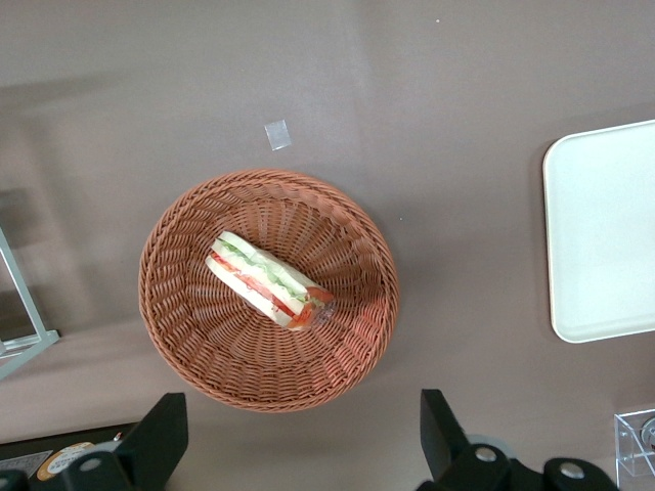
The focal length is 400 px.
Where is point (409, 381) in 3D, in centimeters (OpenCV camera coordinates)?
(10.7, 17.6, 53.7)

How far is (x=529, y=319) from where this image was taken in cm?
51.6

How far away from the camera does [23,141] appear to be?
0.47 m

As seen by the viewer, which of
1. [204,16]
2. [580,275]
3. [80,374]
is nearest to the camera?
[204,16]

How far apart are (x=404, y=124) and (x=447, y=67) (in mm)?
78

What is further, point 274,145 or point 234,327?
point 234,327

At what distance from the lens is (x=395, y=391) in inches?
21.29

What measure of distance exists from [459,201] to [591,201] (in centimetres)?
15.9

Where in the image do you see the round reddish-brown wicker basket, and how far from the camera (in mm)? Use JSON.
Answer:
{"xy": [205, 348], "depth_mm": 503}

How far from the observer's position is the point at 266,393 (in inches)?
19.51

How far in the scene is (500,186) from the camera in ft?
1.57

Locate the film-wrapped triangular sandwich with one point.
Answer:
(268, 279)

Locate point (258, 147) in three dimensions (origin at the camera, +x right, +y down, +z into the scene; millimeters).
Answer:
(-85, -123, 470)

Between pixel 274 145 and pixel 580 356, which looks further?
pixel 580 356

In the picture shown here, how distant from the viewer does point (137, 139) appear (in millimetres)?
468

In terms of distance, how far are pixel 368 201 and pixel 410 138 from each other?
0.287 feet

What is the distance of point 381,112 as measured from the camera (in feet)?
1.50

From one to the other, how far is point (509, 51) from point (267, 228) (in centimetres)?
34.1

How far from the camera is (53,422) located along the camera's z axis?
0.56 meters
